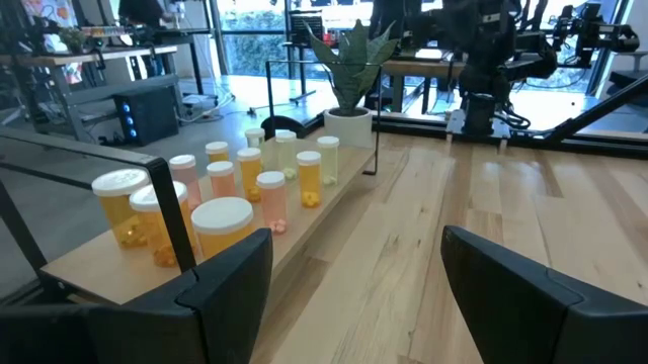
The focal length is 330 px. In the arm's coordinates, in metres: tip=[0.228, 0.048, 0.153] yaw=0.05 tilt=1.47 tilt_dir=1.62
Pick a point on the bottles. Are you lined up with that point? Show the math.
Bottles: at (229, 182)
Going straight down, the gripper lands: below the image
Gap right in the image ≈ -0.112 m
Gap up in the image ≈ 0.218 m
Image right, in the arm's axes = (cos(yaw), sin(yaw)) = (cos(0.05), sin(0.05)) = (0.999, 0.050)
Image up, in the arm's axes = (-sin(yaw), cos(yaw)) = (-0.050, 0.999)
Move = gap right × image right + gap up × image up = -0.112 × (0.999, 0.050) + 0.218 × (-0.050, 0.999) = (-0.123, 0.212) m
Goal = tip + move = (0.228, 0.048) + (-0.123, 0.212) = (0.105, 0.260) m
Length of the move = √((-0.123)² + 0.212²) = 0.245 m
Lined up (within 0.02 m)? 0.245 ≥ 0.02, so no
